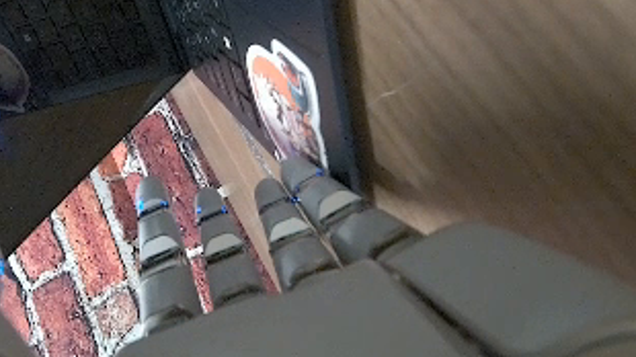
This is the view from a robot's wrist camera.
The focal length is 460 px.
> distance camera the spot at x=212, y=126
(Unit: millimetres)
Approximately 443 millimetres.
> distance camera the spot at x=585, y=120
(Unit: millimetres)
Approximately 102 millimetres.
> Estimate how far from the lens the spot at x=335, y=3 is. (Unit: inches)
Approximately 6.0 inches.
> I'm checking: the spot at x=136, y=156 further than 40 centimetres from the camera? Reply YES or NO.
YES.
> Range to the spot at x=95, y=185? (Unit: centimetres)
Approximately 57.6 centimetres.
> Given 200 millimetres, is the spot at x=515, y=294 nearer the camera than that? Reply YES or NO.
YES.
